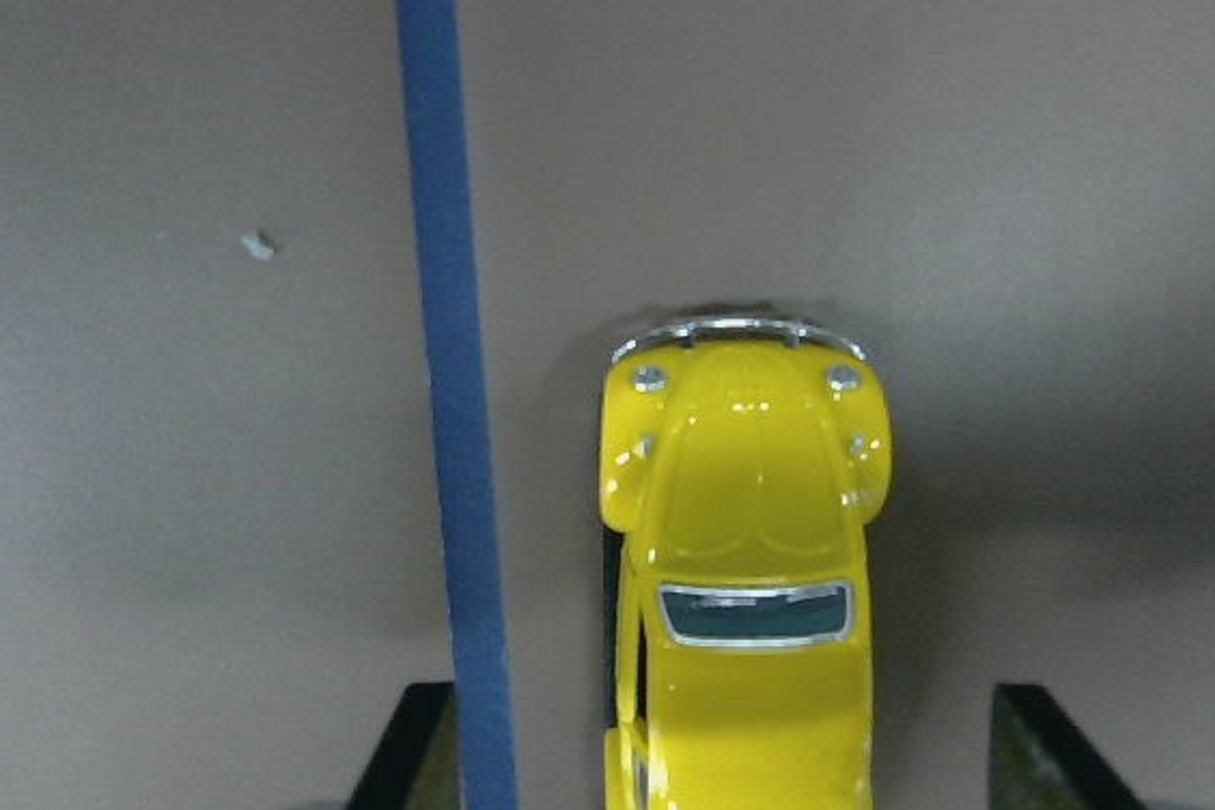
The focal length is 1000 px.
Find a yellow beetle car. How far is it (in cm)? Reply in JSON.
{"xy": [744, 485], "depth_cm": 15.4}
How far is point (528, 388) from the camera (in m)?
0.178
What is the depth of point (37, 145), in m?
0.168
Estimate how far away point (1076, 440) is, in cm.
18.3
